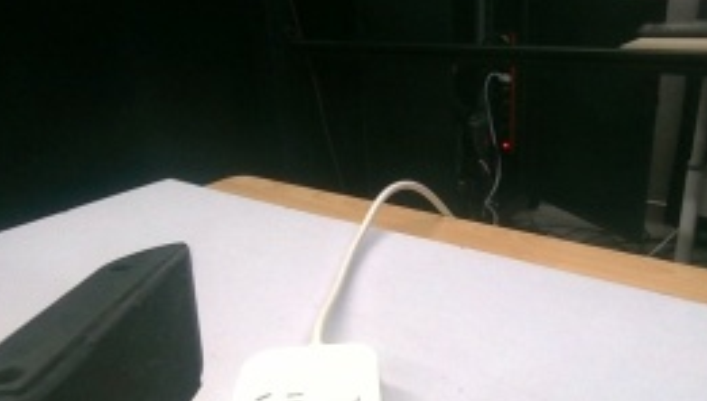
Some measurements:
Depth ordering question: the point at [513, 182] in front of the point at [648, 69] relative to the camera? True or false?
Answer: false
What's the camera depth reading for the point at [597, 4]? A rough figure will do.
Answer: About 1.9 metres.
which of the point at [353, 237] and the point at [77, 112] does the camera see from farther away
Answer: Farther: the point at [77, 112]
Where along the depth axis is the point at [415, 239], counting from the camera? A rough figure will do.
Answer: It's roughly 0.5 metres from the lens.
So how far away from us is the point at [161, 60] in this picture? A rough figure will do.
Answer: Looks like 1.4 metres.
How far is it from the point at [597, 4] over to the point at [648, 69]? A rough figure will do.
Answer: Just about 1.1 metres.
